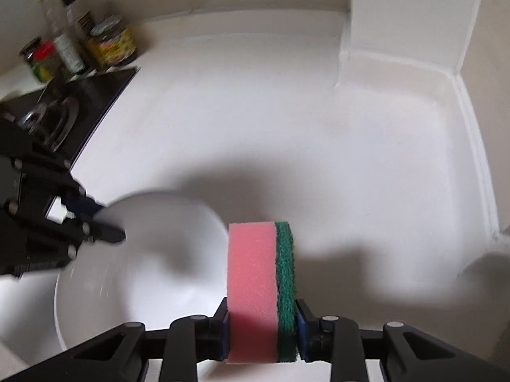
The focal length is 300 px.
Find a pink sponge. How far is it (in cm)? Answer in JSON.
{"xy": [255, 277], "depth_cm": 12.6}
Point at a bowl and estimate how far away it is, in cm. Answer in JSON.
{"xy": [132, 277], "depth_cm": 24.3}
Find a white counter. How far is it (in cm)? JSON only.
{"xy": [331, 143], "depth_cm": 30.2}
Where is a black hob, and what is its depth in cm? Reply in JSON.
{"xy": [71, 102], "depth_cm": 41.6}
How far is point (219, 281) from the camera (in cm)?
23.7
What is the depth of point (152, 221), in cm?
23.3
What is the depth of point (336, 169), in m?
0.29
